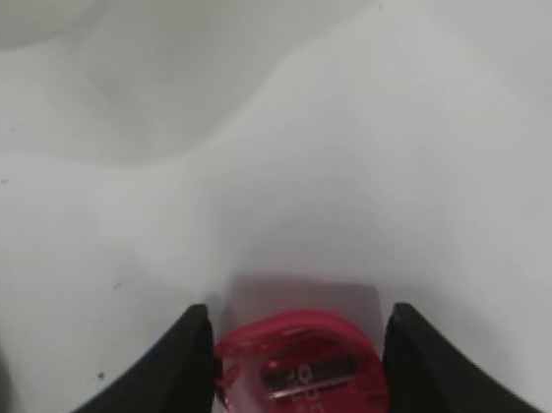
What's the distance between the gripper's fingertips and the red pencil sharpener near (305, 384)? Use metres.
about 0.018 m
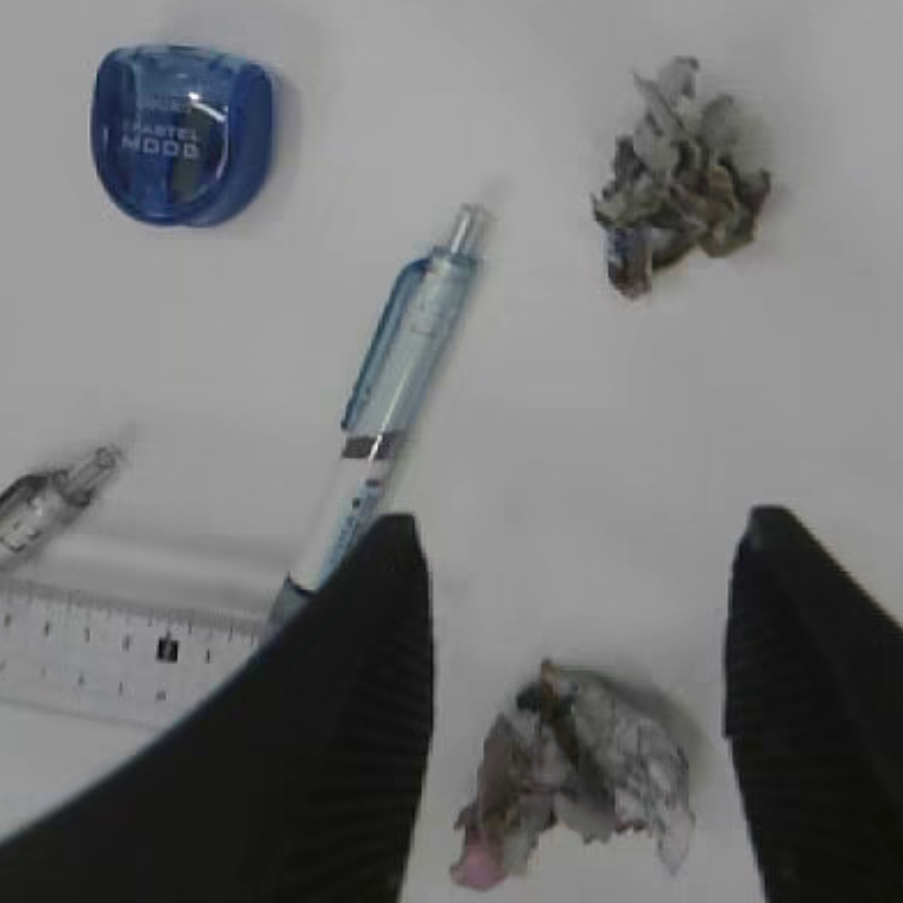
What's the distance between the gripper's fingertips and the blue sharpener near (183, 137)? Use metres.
about 0.167 m
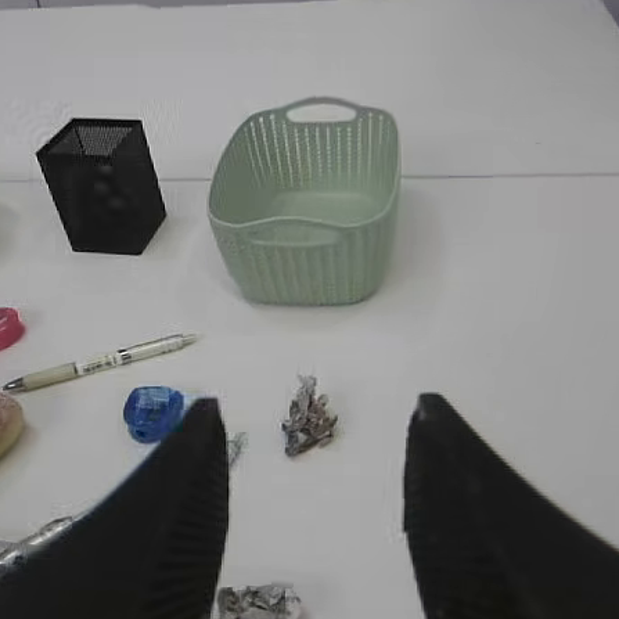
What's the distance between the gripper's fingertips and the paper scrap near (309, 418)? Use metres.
about 0.350 m
